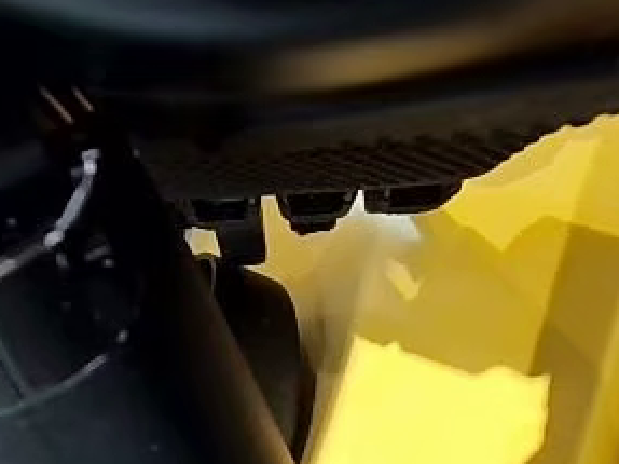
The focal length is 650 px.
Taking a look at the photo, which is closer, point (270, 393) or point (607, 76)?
point (607, 76)

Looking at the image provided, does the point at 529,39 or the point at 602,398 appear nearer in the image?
the point at 529,39

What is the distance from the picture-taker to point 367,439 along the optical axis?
0.170 meters

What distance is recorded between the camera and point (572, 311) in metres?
0.127

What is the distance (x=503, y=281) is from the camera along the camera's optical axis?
148 mm

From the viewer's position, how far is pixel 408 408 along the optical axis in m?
0.160

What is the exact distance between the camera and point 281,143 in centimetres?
6.7

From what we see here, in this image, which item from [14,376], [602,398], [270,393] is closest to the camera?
[14,376]

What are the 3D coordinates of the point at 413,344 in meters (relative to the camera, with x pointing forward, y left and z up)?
(0.170, -0.027, -0.029)

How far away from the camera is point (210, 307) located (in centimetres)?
6.0

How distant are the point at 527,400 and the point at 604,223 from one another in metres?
0.036

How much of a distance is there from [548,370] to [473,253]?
42 millimetres

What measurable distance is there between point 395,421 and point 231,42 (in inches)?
5.12

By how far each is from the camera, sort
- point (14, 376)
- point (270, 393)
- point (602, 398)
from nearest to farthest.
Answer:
point (14, 376) → point (602, 398) → point (270, 393)

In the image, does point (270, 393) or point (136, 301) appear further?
point (270, 393)

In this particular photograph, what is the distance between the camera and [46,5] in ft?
0.159

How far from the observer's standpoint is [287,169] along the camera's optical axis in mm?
74

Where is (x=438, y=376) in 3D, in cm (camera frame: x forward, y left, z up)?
(15.5, -3.1, -3.4)

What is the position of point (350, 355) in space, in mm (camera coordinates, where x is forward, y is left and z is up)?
(193, -12, -37)

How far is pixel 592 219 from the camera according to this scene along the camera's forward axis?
13.3 cm
